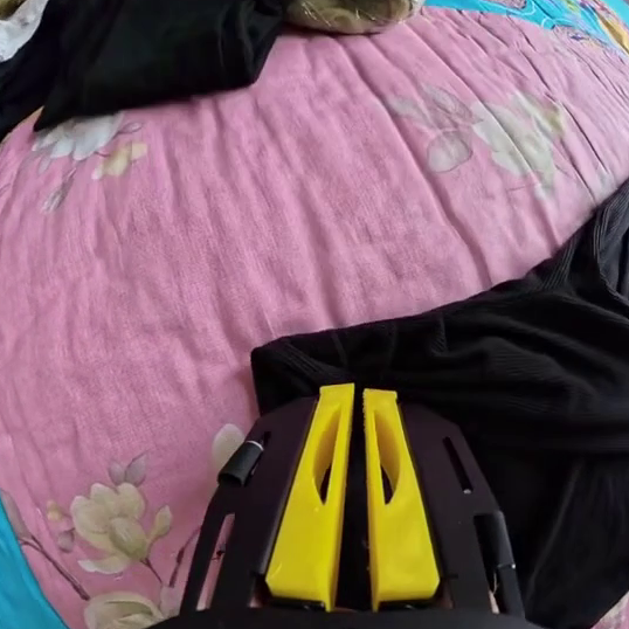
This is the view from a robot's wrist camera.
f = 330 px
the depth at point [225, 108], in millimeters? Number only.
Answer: 264
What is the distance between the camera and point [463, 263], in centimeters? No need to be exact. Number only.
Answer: 24
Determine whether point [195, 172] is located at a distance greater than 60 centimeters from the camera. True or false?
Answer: false
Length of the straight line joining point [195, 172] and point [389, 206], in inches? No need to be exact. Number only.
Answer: 6
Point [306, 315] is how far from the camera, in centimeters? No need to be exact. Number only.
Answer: 22
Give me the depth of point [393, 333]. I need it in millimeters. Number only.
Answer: 216
